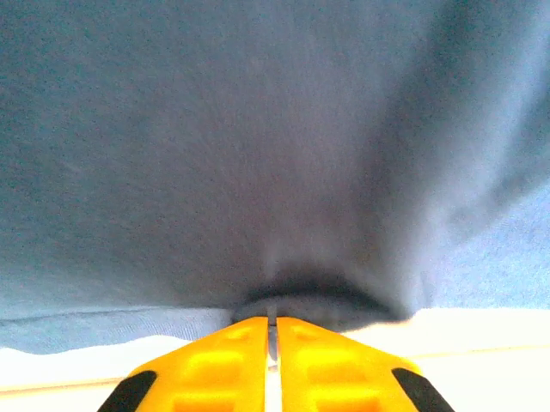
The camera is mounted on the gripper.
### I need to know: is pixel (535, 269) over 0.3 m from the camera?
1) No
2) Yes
1

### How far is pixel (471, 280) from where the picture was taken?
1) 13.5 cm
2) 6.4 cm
1

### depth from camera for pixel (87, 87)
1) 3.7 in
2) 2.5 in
2

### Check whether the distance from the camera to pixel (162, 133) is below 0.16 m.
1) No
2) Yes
2

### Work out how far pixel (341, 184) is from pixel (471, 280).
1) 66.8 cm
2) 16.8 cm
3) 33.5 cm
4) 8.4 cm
4

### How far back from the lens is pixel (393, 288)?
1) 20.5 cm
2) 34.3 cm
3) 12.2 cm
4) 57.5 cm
3

